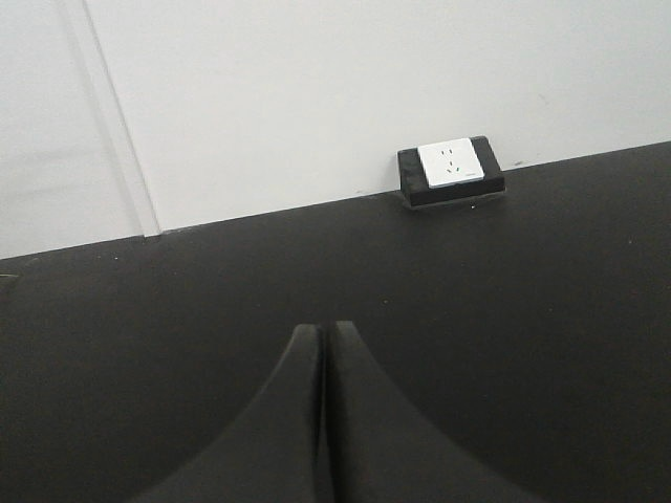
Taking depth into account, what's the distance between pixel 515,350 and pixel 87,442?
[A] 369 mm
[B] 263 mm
A
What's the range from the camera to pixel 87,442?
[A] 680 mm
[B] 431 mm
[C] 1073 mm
B
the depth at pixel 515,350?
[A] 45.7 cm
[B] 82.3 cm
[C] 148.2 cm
A
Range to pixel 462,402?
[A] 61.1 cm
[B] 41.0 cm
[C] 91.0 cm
B
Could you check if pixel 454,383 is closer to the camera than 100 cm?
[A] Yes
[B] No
A
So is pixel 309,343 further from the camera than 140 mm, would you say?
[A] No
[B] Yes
A
